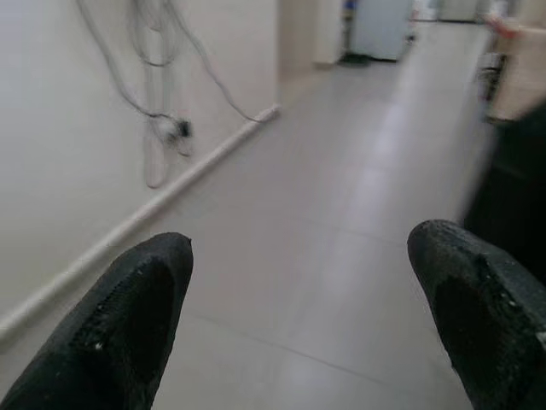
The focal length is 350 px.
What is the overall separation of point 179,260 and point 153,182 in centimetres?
121.3

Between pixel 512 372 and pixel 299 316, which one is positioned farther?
pixel 299 316

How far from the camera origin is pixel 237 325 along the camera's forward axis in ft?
2.986

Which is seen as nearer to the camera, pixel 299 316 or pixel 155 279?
pixel 155 279

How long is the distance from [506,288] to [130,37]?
3.690 feet

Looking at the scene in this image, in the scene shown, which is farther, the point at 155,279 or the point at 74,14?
the point at 74,14

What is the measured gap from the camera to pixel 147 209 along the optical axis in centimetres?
121.8

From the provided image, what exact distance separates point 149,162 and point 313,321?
74.8cm

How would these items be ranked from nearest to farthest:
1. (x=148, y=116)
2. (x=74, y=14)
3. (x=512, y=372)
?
(x=512, y=372) < (x=74, y=14) < (x=148, y=116)

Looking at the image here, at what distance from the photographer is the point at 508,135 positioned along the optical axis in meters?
0.539

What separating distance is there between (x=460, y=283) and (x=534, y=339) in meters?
0.018

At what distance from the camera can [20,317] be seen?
2.827ft

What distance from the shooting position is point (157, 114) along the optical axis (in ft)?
3.808

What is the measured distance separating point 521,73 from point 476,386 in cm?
103.3

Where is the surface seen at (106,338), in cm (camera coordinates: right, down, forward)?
(-3.0, 2.4, 6.0)

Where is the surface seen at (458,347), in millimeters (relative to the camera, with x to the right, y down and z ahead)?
(41, 32, 77)

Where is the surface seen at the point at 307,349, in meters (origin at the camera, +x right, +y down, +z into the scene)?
(0.079, 0.368, 0.859)

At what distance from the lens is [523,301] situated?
0.061 m

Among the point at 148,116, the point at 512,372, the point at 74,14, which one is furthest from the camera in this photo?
the point at 148,116

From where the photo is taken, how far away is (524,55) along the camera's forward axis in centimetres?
84.2

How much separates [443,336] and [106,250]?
115.1 cm

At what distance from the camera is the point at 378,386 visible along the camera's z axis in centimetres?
79.7

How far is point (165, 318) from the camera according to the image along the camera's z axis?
0.081 m
